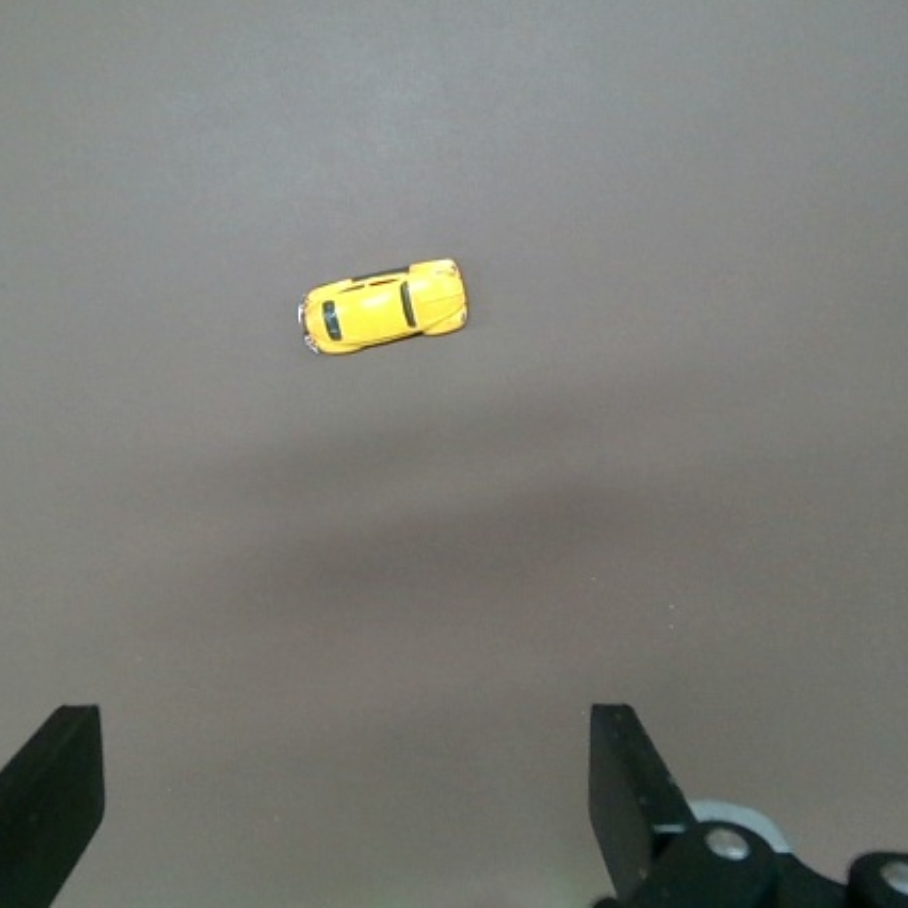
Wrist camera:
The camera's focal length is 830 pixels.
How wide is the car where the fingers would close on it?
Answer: 4.4 cm.
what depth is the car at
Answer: 53.0 cm.
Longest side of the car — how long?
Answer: 11.0 cm.
